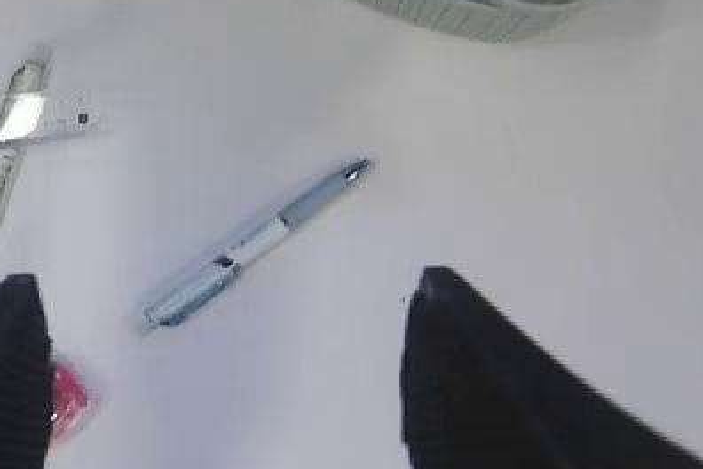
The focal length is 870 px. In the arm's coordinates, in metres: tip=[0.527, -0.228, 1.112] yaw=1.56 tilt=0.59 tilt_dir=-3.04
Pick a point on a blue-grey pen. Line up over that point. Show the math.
Blue-grey pen: at (224, 269)
Spot straight below the gripper: (258, 266)
Gap right in the picture: about -0.017 m
Gap up in the picture: about -0.001 m
Picture right, in the arm's axes = (cos(yaw), sin(yaw)) = (cos(1.56), sin(1.56)) = (0.011, 1.000)
Picture up, in the arm's axes = (-sin(yaw), cos(yaw)) = (-1.000, 0.011)
Move = gap right * picture right + gap up * picture up = -0.017 * (0.011, 1.000) + (-0.001) * (-1.000, 0.011) = (0.001, -0.017) m
Goal = tip + move = (0.527, -0.228) + (0.001, -0.017) = (0.528, -0.245) m
Length of the move = sqrt(0.001^2 + (-0.017)^2) = 0.017 m
Lined up before the move (within 0.02 m)? 0.017 < 0.02, so yes
